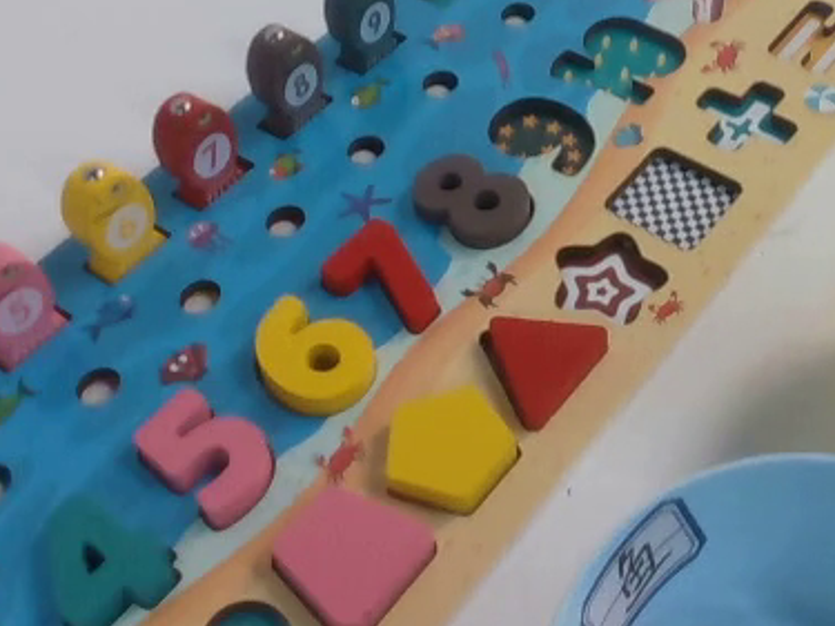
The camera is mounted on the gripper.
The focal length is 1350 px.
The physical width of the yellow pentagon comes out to 3.4 centimetres.
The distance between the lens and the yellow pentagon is 36.1 centimetres.
